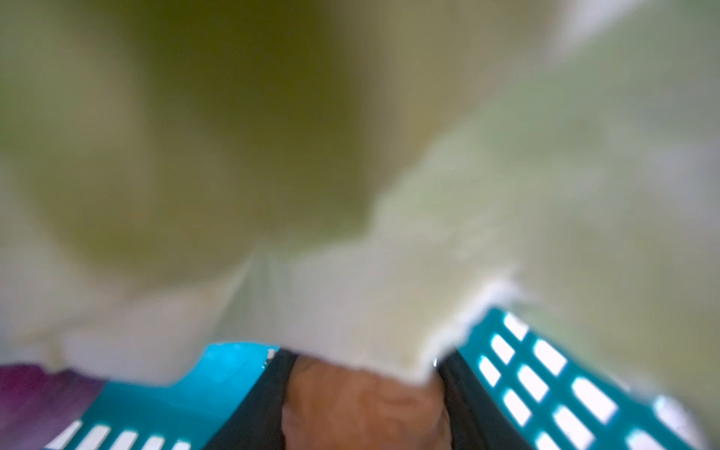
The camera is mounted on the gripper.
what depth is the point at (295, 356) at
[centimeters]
8.5 cm
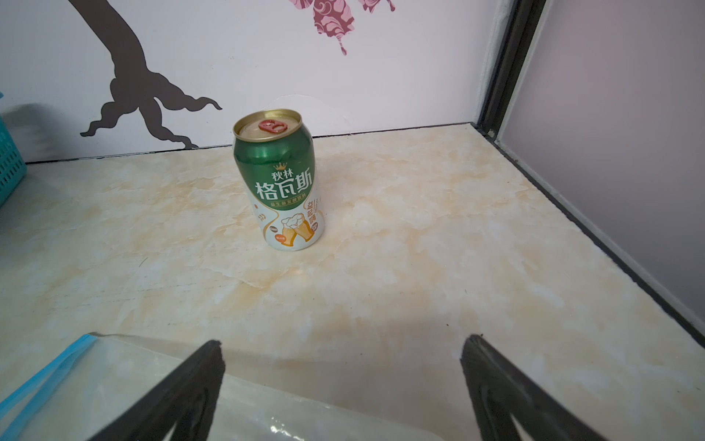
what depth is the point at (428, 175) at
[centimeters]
32.7 cm
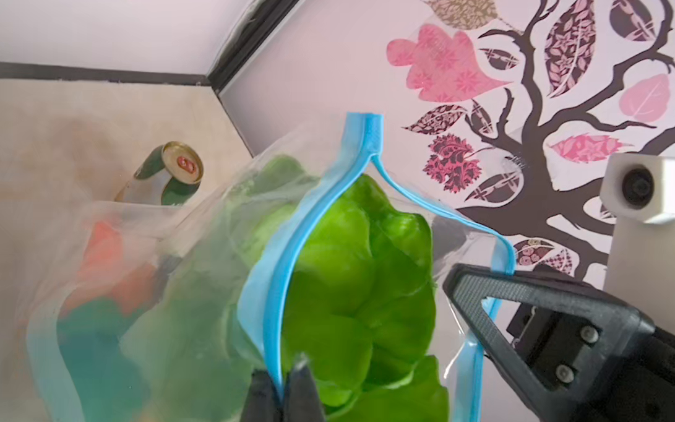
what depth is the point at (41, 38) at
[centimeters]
48.1 cm
